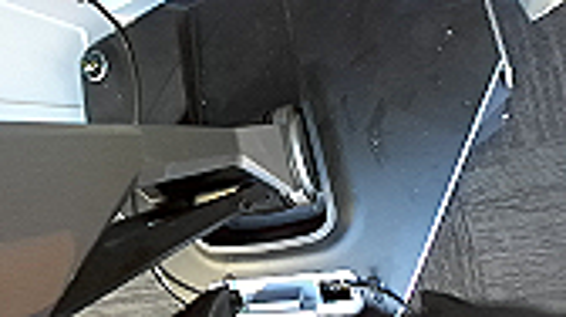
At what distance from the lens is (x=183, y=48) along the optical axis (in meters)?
0.50

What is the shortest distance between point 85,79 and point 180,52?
0.689 feet

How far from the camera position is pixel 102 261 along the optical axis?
12.6 cm

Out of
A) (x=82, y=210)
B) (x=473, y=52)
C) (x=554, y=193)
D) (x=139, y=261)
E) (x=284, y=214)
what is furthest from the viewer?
(x=554, y=193)

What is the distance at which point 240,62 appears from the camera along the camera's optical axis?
48.4 centimetres

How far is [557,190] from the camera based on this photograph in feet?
1.84

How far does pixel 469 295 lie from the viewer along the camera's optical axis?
63.3 centimetres

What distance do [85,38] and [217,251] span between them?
1.970ft

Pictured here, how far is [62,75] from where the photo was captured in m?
0.61

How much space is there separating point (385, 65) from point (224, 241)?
0.33 m

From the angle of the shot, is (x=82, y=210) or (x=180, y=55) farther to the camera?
(x=180, y=55)

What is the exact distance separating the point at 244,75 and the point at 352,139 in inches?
8.17

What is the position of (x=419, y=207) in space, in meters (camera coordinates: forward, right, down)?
(0.361, 0.178, 0.057)

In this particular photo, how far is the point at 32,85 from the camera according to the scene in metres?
0.55

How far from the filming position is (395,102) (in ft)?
1.23

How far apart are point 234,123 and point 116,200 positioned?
354 millimetres

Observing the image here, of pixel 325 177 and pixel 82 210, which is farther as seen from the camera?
pixel 325 177

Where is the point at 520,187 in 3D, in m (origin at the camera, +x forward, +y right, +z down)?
(0.580, 0.487, 0.051)

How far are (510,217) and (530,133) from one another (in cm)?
17.1

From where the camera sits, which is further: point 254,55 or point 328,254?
point 254,55

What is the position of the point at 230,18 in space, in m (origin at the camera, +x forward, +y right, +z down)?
(0.504, -0.076, -0.245)

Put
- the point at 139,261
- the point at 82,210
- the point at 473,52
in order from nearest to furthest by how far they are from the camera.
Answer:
the point at 82,210 → the point at 139,261 → the point at 473,52

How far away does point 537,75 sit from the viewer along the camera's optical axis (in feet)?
1.81
